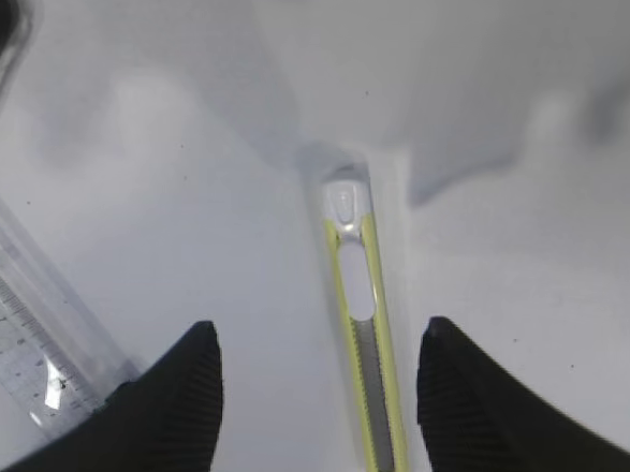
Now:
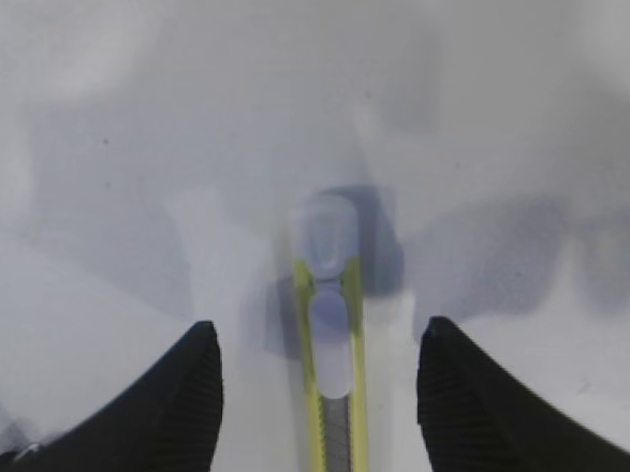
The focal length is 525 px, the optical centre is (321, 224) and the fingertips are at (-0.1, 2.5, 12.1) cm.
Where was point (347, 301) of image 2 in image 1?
[365, 249]
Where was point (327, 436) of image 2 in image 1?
[361, 352]
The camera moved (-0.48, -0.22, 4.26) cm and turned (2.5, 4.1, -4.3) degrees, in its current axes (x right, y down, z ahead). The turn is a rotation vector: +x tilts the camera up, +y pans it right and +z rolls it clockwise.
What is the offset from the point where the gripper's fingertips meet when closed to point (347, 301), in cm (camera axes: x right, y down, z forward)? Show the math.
Same point in image 1: (365, 249)
Lens distortion: small
Without the rotation = (365, 249) rotated by (-2.5, -4.1, 4.3) degrees = (325, 274)
Shift in y = 274 - 301 = -27 px
Pixels from centre = 274 - 224 = 50 px
Depth = (focal length * move down - pixels from centre * move ahead) / shift = (525 * (-0.22) - 50 * 4.26) / (-27) = (-115.5 - 213) / (-27) = -328.5 / (-27) = 12.2 cm
Right of the camera = (x - centre x) * depth / focal length = (347 - 321) * 12.2 / 525 = 0.6 cm
Down from the camera = (y - centre y) * depth / focal length = (301 - 224) * 12.2 / 525 = 1.8 cm
Offset = (right, down, depth) - fingertips = (0.6, 1.8, 12.2) - (-0.1, 2.5, 12.1) = (0.7, -0.7, 0.1) cm
Is that point where the fingertips would close? yes
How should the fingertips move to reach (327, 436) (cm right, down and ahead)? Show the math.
Same point in image 1: (361, 352)
Lens distortion: small
Without the rotation = (361, 352) rotated by (-2.5, -4.1, 4.3) degrees = (313, 377)
Shift in y = 377 - 436 = -59 px
Pixels from centre = 377 - 224 = 153 px
Depth = (focal length * move down - pixels from centre * move ahead) / shift = (525 * (-0.22) - 153 * 4.26) / (-59) = (-115.5 - 651.78) / (-59) = -767.28 / (-59) = 13.0 cm
Right of the camera = (x - centre x) * depth / focal length = (327 - 321) * 13.0 / 525 = 0.1 cm
Down from the camera = (y - centre y) * depth / focal length = (436 - 224) * 13.0 / 525 = 5.2 cm
Offset = (right, down, depth) - fingertips = (0.1, 5.2, 13.0) - (-0.1, 2.5, 12.1) = (0.2, 2.7, 0.9) cm
Is that point where the fingertips would close? no
